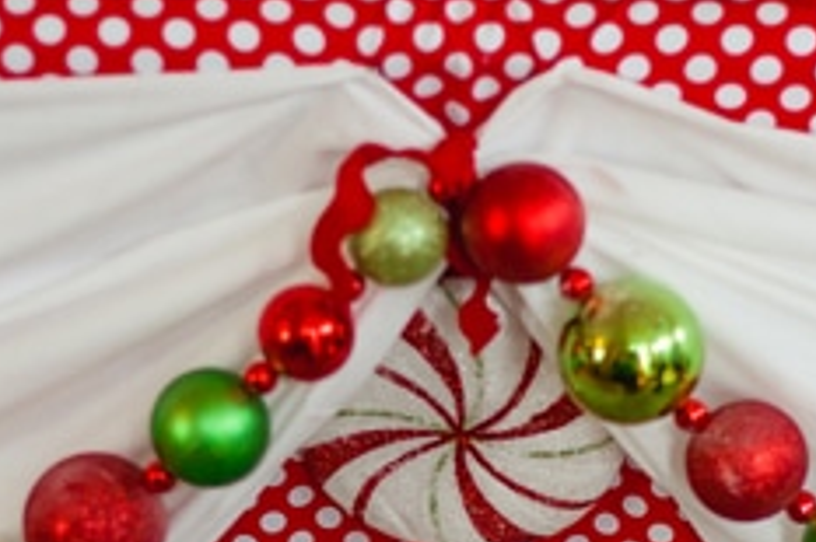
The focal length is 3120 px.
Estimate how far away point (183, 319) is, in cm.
114.2
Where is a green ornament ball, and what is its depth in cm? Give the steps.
Position in the image: (632, 351)
Edge pixels: (579, 403), (684, 302)
Apparent size = sqrt((684 - 579)**2 + (403 - 302)**2) = 146 px
Physical size ~ 5.2 cm
Depth = focal length * physical size / apparent size = 3120 * 5.2 / 146 = 111.1 cm
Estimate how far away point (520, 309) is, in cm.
115.5
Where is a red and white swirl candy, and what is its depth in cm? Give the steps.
Position in the image: (464, 445)
Edge pixels: (316, 435), (621, 456)
Apparent size = sqrt((621 - 316)**2 + (456 - 435)**2) = 306 px
Physical size ~ 11.9 cm
Depth = focal length * physical size / apparent size = 3120 * 11.9 / 306 = 121.3 cm
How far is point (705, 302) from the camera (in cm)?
113.2
